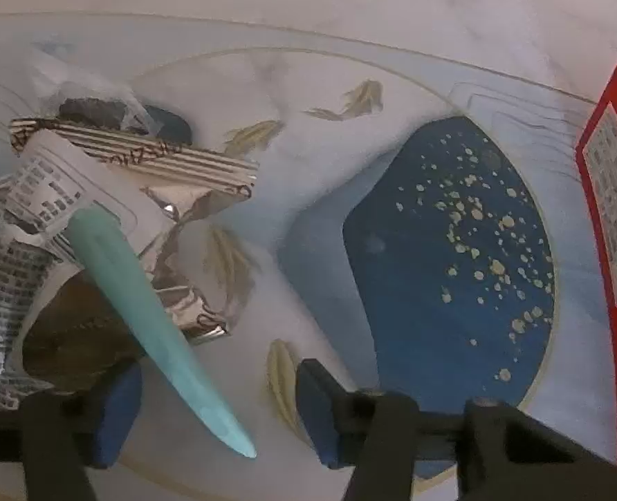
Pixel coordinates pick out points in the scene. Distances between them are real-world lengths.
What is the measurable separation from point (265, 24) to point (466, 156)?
0.503ft

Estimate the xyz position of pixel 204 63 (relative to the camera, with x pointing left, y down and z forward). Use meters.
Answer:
(0.057, -0.108, 0.279)

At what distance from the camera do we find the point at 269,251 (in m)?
0.211

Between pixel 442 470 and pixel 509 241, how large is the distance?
11.2cm

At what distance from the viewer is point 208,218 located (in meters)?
0.216

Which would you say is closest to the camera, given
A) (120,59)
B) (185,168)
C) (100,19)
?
(185,168)

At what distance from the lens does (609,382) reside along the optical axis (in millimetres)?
193

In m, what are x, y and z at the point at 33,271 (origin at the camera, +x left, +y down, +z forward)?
(0.084, 0.007, 0.143)

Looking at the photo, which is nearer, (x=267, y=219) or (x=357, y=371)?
(x=357, y=371)

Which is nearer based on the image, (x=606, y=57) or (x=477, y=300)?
(x=477, y=300)

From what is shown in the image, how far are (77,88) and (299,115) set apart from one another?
0.112 meters

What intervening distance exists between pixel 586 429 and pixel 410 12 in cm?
29.2

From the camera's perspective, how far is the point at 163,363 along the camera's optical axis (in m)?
0.145

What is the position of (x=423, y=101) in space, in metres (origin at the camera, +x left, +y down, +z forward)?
(-0.067, -0.083, 0.280)

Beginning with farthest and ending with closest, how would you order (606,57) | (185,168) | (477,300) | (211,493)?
(606,57)
(477,300)
(185,168)
(211,493)

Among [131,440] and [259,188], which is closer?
[131,440]

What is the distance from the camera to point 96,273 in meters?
0.137

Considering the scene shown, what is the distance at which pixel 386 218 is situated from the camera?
0.748 ft

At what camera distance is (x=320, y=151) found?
0.247 m

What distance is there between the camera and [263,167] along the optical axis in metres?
0.237

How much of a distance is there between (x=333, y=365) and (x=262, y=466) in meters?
0.045

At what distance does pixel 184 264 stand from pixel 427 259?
4.00 inches

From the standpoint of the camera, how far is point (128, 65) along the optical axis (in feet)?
0.898
